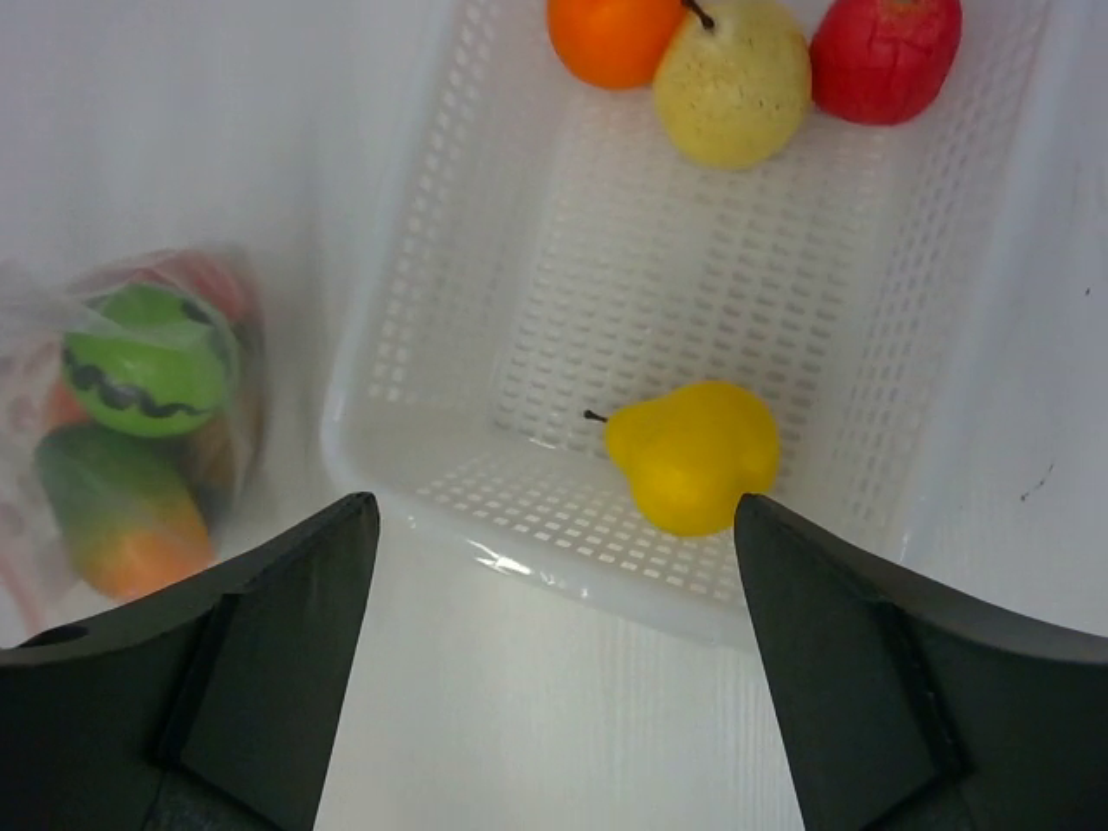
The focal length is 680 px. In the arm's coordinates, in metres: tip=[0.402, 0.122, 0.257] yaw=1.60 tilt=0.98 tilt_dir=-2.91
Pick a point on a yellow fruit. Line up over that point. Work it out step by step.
Yellow fruit: at (693, 454)
Going straight down, the gripper lands at: (664, 493)
Offset right in the picture ≈ 0.014 m
Offset up in the picture ≈ 0.019 m
Picture right, in the arm's axes = (cos(yaw), sin(yaw)) = (cos(1.60), sin(1.60)) = (-0.029, 1.000)
Picture up, in the arm's axes = (-sin(yaw), cos(yaw)) = (-1.000, -0.029)
Move = offset right · picture right + offset up · picture up = 0.014 · (-0.029, 1.000) + 0.019 · (-1.000, -0.029) = (-0.019, 0.013) m
Goal = tip + move = (0.402, 0.122) + (-0.019, 0.013) = (0.383, 0.135) m
Distance to move = √((-0.019)² + 0.013²) = 0.023 m
Lined up already (within 0.02 m)? 0.023 ≥ 0.02, so no
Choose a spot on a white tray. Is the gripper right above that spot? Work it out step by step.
White tray: at (452, 260)
Going straight down, the gripper lands at: (664, 493)
Offset right in the picture ≈ -0.112 m
Offset up in the picture ≈ 0.125 m
Picture right, in the arm's axes = (cos(yaw), sin(yaw)) = (cos(1.60), sin(1.60)) = (-0.029, 1.000)
Picture up, in the arm's axes = (-sin(yaw), cos(yaw)) = (-1.000, -0.029)
Move = offset right · picture right + offset up · picture up = -0.112 · (-0.029, 1.000) + 0.125 · (-1.000, -0.029) = (-0.122, -0.116) m
Goal = tip + move = (0.402, 0.122) + (-0.122, -0.116) = (0.280, 0.006) m
Distance to move = √((-0.122)² + (-0.116)²) = 0.168 m
Lined up (within 0.02 m)? 0.168 ≥ 0.02, so no
